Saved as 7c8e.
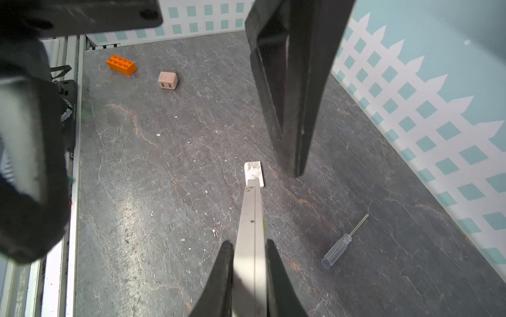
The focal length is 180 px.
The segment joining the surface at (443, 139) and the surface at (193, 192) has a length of 22 inches.
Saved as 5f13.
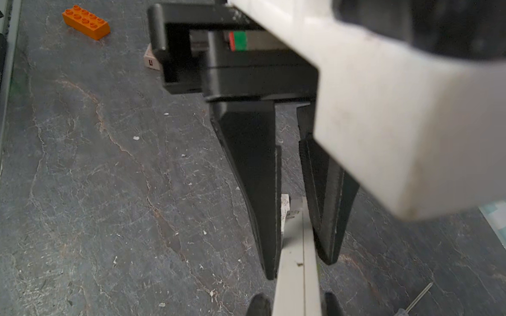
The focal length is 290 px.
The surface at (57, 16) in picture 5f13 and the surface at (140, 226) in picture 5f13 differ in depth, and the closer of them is the surface at (140, 226) in picture 5f13.
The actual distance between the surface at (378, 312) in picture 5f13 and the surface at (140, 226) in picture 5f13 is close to 13 inches.
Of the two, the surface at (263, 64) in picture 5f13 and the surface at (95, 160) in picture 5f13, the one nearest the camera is the surface at (263, 64) in picture 5f13.
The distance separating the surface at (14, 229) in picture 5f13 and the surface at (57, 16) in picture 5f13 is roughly 15 inches.
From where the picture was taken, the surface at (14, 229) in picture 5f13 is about 15 inches away.
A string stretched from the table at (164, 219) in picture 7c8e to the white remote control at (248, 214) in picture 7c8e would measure 11 inches.
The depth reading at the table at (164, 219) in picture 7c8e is 13 inches.
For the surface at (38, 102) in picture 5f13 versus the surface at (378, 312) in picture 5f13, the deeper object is the surface at (38, 102) in picture 5f13.
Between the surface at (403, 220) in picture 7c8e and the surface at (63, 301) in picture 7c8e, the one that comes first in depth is the surface at (63, 301) in picture 7c8e.
